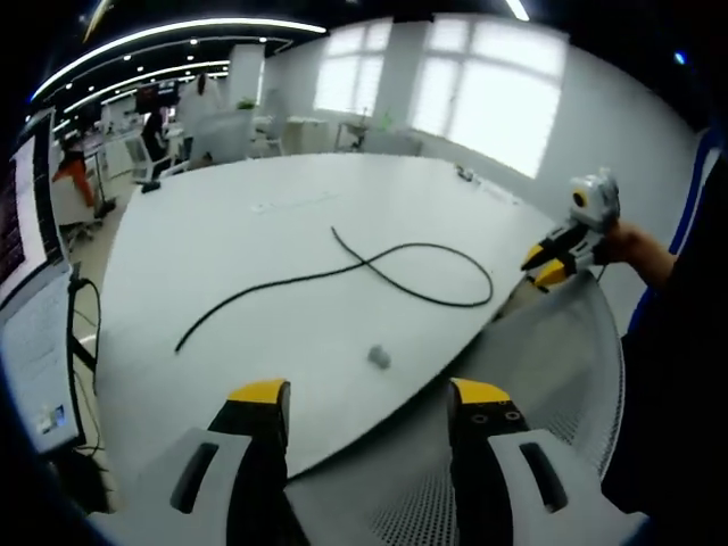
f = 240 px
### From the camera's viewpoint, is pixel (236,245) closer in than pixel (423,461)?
No.

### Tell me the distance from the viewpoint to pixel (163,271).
362 millimeters.

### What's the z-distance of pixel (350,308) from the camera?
407 millimeters.

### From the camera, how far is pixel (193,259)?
409 millimeters.

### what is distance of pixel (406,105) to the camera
2607 millimeters.

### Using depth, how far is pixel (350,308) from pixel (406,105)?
3254 millimeters.

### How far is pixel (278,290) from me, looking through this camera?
402 millimeters.

